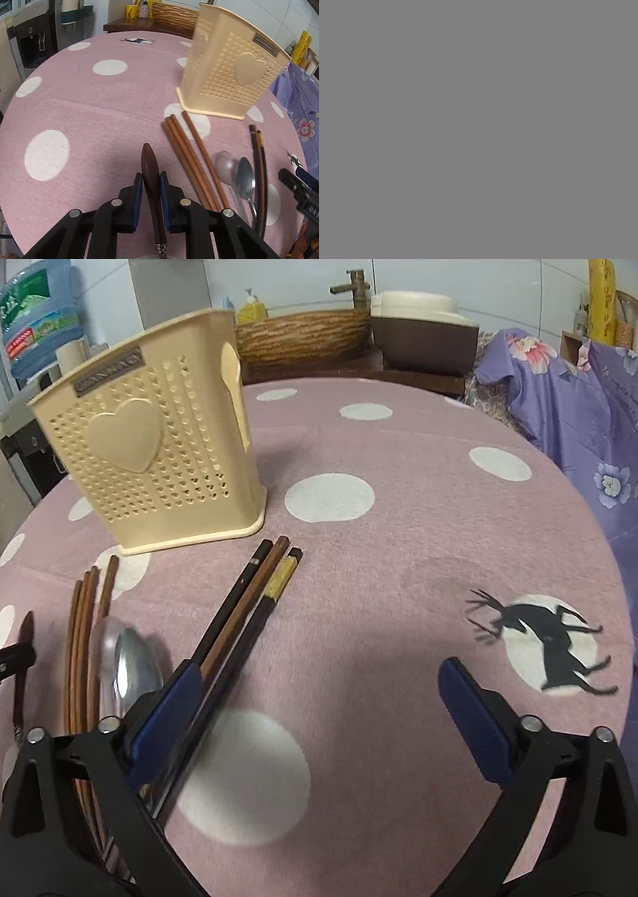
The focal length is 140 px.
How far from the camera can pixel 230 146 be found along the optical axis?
0.18m

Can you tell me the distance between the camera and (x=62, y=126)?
0.15 meters

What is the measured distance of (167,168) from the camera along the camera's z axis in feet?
0.48

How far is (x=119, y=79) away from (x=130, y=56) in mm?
108

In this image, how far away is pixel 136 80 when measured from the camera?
23.0cm

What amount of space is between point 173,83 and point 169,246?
9.64 inches

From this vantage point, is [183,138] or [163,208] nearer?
[163,208]

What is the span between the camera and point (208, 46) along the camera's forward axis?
0.13 m

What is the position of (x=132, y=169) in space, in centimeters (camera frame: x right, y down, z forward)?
(-2.7, 4.1, 13.8)

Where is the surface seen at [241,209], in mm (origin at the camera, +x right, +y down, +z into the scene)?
(104, 95, 129)

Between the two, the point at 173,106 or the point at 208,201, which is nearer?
the point at 208,201

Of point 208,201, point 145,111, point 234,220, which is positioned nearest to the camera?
point 234,220

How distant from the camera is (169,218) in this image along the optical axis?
0.206ft

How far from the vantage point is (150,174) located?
0.350 feet

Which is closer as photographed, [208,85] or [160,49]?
[208,85]

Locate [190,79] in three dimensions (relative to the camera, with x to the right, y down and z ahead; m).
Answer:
(0.043, -0.070, 0.183)

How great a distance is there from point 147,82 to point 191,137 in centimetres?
12.5

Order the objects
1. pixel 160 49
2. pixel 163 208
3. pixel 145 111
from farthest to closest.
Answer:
pixel 160 49
pixel 145 111
pixel 163 208

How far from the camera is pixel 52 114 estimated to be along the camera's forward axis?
156mm

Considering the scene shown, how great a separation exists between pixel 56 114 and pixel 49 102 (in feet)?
0.11

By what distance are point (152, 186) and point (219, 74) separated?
0.15 metres

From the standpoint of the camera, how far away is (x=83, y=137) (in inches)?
5.79
